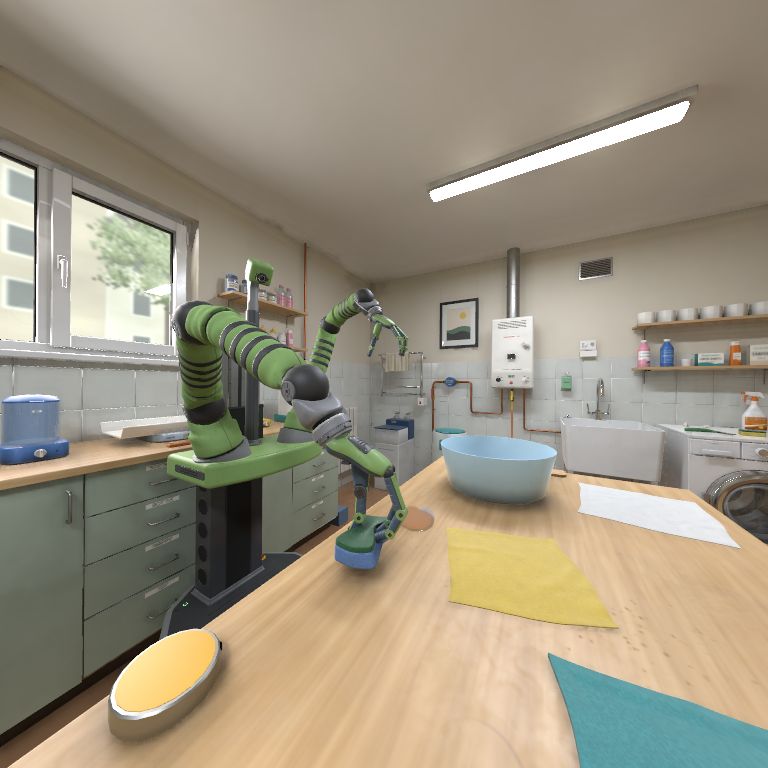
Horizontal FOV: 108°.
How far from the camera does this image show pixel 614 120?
1326mm

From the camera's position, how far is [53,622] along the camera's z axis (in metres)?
0.916

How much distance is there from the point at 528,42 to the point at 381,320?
3.921 ft

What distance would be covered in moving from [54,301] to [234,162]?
1.184 m

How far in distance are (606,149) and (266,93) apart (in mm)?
1772

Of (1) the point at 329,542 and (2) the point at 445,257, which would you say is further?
(2) the point at 445,257

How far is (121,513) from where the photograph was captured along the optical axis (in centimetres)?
106.2

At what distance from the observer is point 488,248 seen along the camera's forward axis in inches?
104.09

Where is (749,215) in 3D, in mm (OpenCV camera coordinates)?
(2649, -1221, 2012)

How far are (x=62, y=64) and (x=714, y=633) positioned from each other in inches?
97.60

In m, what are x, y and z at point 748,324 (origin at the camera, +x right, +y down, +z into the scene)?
(2.642, -0.431, 2.013)

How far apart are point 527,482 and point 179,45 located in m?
1.949

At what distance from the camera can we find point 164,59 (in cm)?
111.7

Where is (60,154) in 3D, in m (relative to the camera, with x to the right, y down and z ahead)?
(-1.496, -1.061, 1.284)

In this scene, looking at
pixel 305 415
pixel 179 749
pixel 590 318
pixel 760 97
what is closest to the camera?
pixel 179 749

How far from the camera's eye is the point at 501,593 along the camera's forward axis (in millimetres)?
387

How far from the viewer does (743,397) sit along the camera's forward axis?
2017 mm

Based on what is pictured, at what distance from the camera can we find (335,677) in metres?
0.276

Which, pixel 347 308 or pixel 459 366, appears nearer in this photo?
pixel 347 308

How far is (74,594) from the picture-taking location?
95.7cm

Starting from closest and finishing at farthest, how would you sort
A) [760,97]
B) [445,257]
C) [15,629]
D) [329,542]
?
[329,542] < [15,629] < [760,97] < [445,257]

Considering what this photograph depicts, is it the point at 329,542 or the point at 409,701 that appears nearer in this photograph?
the point at 409,701

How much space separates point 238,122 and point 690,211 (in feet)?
10.087
